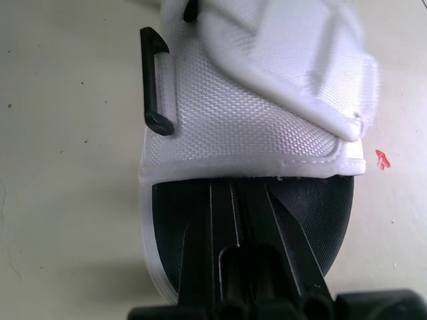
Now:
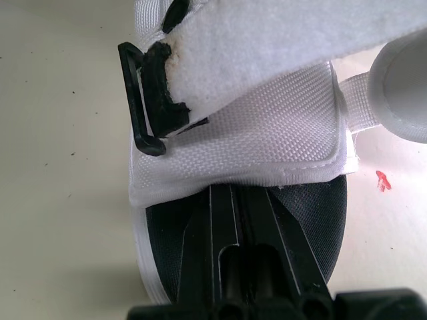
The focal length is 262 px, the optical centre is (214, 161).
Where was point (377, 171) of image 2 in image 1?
[376, 150]
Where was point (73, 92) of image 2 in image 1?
[81, 83]
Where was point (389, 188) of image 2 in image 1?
[388, 166]
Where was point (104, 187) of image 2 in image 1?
[116, 172]
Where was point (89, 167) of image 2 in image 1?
[101, 154]
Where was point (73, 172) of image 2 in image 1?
[86, 159]
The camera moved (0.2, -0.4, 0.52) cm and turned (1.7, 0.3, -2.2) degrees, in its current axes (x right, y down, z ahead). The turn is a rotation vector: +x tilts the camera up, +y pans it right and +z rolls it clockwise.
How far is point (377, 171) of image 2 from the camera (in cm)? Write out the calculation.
Match in image 1: (376, 150)
Lens distortion: small
Without the rotation = (376, 150) rotated by (-1.7, -0.3, 2.2) degrees = (374, 164)
Disparity in y = 164 - 171 = -7 px, too small to triangulate
Depth by eye ≈ 15.8 cm
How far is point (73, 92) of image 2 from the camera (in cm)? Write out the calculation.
Match in image 1: (81, 83)
Lens distortion: small
Without the rotation = (81, 83) rotated by (-1.7, -0.3, 2.2) degrees = (83, 86)
Disparity in x = 83 - 73 = 10 px
Pixels from centre = 83 - 214 = -131 px
Depth = (focal length * move right - pixels from centre * move ahead) / disparity = (262 * 0.2 - (-131) * 0.52) / 10 = (52.4 - (-68.12)) / 10 = 120.52 / 10 = 12.1 cm
